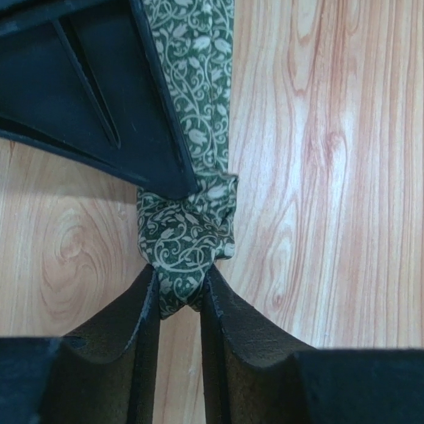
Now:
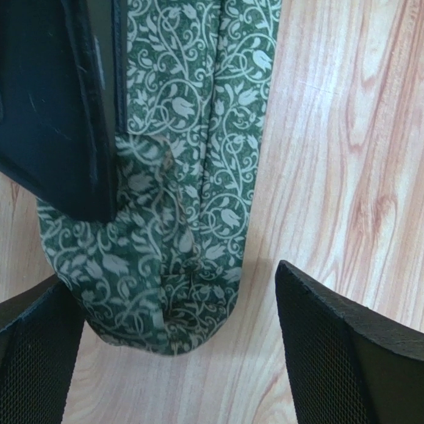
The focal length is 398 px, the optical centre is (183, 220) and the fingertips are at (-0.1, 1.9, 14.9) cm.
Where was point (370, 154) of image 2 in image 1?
[314, 96]
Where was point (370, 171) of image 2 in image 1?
[315, 111]
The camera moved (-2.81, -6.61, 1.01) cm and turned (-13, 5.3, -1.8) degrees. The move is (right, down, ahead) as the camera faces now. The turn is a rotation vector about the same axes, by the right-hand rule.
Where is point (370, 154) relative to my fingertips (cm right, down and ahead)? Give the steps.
In image 1: (314, 96)
Lens distortion: small
Corrected for the turn = (314, 96) rotated by (13, -5.3, 1.8) degrees = (291, -3)
Shift in y = -3 − 154 = -157 px
Pixels from centre = -3 − 220 = -223 px
Depth = (focal length × move down − pixels from centre × move ahead) / shift = (398 × (-6.61) − (-223) × 1.01) / (-157) = (-2630.78 − (-225.23)) / (-157) = -2405.55 / (-157) = 15.3 cm
Right of the camera = (x − centre x) × depth / focal length = (370 − 183) × 15.3 / 398 = 7.2 cm
Down from the camera = (y − centre y) × depth / focal length = (154 − 220) × 15.3 / 398 = -2.5 cm
Offset = (right, down, depth) − fingertips = (7.2, -2.5, 15.3) − (-0.1, 1.9, 14.9) = (7.3, -4.4, 0.4) cm
If I closed now, would that point be between the fingertips? no
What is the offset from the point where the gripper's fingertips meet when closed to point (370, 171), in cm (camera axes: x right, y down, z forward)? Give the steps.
In image 1: (315, 111)
Lens distortion: small
Corrected for the turn = (315, 111) rotated by (13, -5.3, 1.8) degrees = (290, 14)
Shift in y = 14 − 171 = -157 px
Pixels from centre = 14 − 220 = -206 px
Depth = (focal length × move down − pixels from centre × move ahead) / shift = (398 × (-6.61) − (-206) × 1.01) / (-157) = (-2630.78 − (-208.06)) / (-157) = -2422.72 / (-157) = 15.4 cm
Right of the camera = (x − centre x) × depth / focal length = (370 − 183) × 15.4 / 398 = 7.2 cm
Down from the camera = (y − centre y) × depth / focal length = (171 − 220) × 15.4 / 398 = -1.9 cm
Offset = (right, down, depth) − fingertips = (7.2, -1.9, 15.4) − (-0.1, 1.9, 14.9) = (7.3, -3.8, 0.5) cm
If I closed now, would that point be between the fingertips? no
